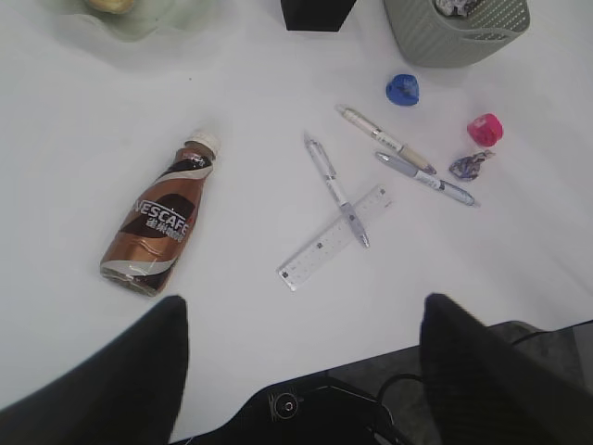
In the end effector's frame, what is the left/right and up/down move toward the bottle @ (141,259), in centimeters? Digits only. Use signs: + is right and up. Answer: [-13.4, -10.5]
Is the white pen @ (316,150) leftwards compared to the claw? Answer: no
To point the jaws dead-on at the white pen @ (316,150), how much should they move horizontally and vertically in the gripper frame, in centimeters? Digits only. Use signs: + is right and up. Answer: [1.7, -5.4]
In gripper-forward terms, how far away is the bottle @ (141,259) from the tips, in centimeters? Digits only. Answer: 23.9
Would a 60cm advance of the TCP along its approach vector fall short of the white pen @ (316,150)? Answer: no
